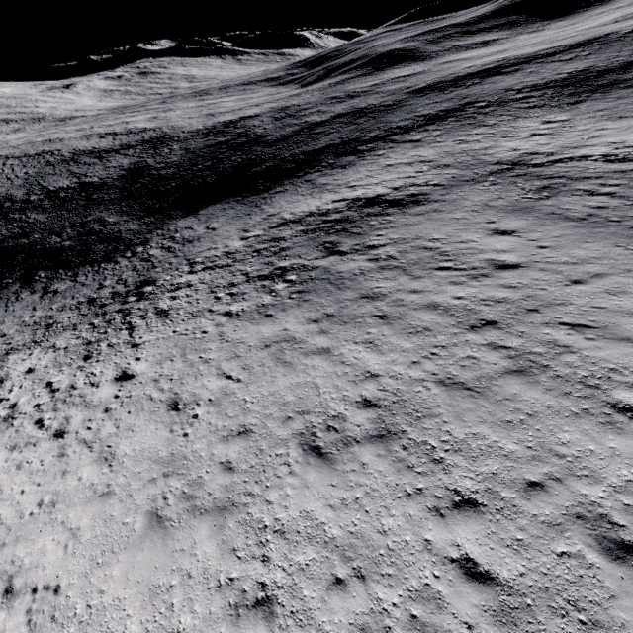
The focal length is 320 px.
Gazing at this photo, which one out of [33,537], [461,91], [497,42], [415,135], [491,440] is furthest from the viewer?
[497,42]

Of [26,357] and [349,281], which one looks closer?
[349,281]

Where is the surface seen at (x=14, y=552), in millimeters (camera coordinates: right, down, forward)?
(-7846, 6126, 8219)

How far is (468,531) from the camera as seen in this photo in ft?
19.0

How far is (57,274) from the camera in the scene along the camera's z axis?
117ft

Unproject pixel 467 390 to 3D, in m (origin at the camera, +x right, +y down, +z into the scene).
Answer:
(3.97, 1.94, 8.32)

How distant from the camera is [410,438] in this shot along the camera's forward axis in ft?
25.1

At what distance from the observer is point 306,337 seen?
41.1ft

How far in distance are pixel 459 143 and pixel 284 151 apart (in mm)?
24844

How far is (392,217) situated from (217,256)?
13999mm

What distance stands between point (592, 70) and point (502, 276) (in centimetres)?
3582

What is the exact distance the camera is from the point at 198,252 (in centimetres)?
2809

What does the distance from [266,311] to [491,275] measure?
978cm

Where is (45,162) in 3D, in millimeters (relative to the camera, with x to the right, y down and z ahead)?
(-57745, -32831, 67562)

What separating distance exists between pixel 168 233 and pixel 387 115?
1260 inches

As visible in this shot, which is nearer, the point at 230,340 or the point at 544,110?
the point at 230,340

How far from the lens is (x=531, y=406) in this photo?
24.5ft

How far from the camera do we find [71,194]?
53719mm

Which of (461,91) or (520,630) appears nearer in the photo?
(520,630)

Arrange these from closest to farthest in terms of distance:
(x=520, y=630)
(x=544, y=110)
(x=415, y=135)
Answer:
(x=520, y=630) → (x=544, y=110) → (x=415, y=135)

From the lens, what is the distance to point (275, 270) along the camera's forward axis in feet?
62.9

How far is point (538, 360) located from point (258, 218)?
85.8ft

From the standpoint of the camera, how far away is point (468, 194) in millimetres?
18828
